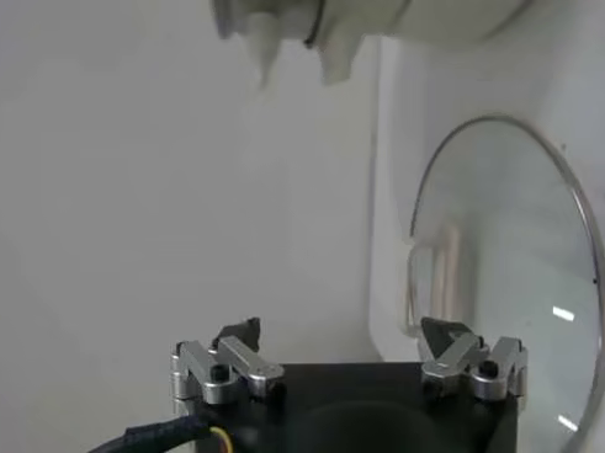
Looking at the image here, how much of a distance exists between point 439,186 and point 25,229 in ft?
2.002

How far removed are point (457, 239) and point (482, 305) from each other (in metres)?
0.061

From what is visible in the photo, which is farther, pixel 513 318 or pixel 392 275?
pixel 392 275

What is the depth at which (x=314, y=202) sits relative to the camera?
661mm

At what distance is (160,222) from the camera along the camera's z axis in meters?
0.648

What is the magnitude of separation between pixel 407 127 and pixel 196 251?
0.378 m

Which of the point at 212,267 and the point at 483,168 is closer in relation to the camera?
the point at 483,168

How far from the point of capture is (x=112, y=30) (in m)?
0.589

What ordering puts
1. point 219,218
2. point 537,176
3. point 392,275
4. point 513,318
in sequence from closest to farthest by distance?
point 537,176
point 513,318
point 392,275
point 219,218

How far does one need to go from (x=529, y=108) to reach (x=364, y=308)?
0.481 meters

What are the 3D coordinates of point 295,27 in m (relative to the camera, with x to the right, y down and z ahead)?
(-0.005, -0.143, 0.292)

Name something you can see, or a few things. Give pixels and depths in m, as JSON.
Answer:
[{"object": "cover", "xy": [514, 271], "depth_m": 0.296}]

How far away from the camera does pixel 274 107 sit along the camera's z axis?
2.058 feet

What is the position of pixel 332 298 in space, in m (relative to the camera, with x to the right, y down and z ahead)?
(0.051, 0.124, 0.694)

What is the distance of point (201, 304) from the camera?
0.678m

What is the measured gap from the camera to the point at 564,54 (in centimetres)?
24.4

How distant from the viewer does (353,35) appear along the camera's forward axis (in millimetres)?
287

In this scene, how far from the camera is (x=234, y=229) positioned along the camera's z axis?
0.659 meters
